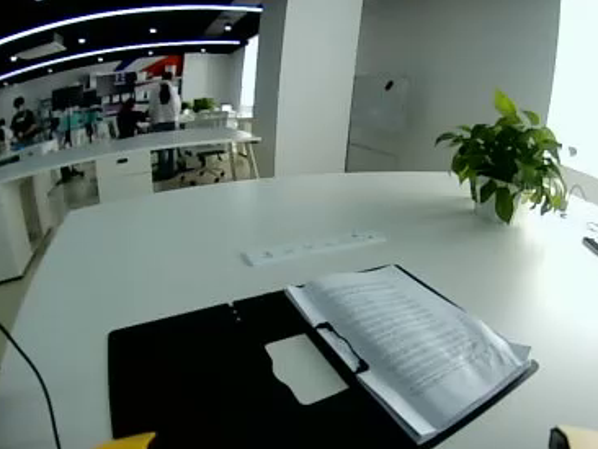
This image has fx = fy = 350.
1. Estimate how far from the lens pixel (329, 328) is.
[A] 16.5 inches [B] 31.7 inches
[A] 16.5 inches
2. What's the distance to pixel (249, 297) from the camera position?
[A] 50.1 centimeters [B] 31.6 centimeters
[A] 50.1 centimeters
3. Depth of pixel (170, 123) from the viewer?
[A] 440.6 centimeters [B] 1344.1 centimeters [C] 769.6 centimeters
[A] 440.6 centimeters
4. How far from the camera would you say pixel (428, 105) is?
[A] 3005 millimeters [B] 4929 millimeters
[A] 3005 millimeters
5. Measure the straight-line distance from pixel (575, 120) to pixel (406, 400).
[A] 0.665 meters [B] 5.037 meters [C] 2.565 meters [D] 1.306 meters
[C] 2.565 meters
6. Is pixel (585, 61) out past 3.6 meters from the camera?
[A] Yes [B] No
[B] No
